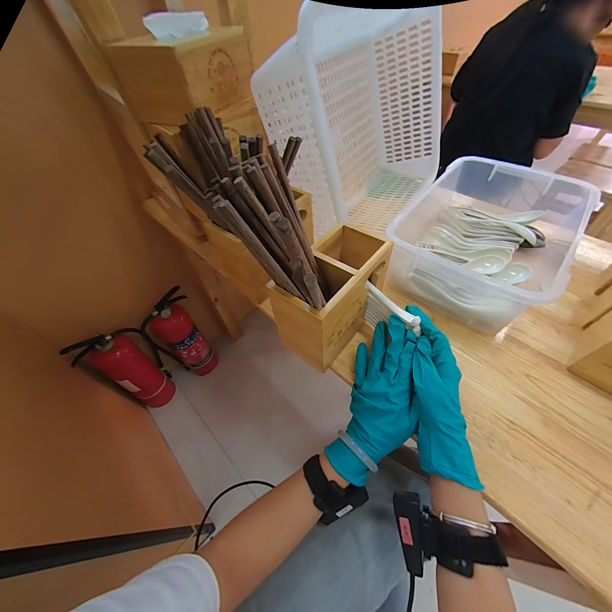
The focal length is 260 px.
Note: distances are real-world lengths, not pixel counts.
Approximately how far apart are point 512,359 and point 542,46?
3.555 ft

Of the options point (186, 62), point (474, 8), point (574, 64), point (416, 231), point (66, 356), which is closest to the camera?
point (186, 62)

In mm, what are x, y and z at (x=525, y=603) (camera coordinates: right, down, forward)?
(639, 865, 760)

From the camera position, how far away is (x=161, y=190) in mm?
715

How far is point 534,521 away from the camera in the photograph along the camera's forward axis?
11.08 inches

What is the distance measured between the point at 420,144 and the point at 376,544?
2.778 ft

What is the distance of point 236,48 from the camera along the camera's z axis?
395 millimetres

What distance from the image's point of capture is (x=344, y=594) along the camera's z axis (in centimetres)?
33.0

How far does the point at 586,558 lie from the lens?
262 millimetres

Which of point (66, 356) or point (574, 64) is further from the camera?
point (574, 64)

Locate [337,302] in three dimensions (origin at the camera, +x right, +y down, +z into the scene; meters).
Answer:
(0.036, -0.004, 0.305)

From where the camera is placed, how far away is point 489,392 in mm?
368

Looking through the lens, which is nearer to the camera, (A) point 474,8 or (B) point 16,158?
(B) point 16,158

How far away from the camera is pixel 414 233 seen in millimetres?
619

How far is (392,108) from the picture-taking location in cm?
66.3

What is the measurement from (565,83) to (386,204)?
830 mm

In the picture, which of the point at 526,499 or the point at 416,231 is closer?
the point at 526,499

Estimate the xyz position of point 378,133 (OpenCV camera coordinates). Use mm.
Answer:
(198, -466, 706)

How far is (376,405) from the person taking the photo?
336 mm

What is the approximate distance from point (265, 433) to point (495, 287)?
0.990 metres

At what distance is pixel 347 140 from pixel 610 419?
678mm

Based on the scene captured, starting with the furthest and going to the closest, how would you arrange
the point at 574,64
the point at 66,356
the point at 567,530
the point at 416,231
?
the point at 574,64
the point at 66,356
the point at 416,231
the point at 567,530

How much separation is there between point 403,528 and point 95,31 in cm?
74.2
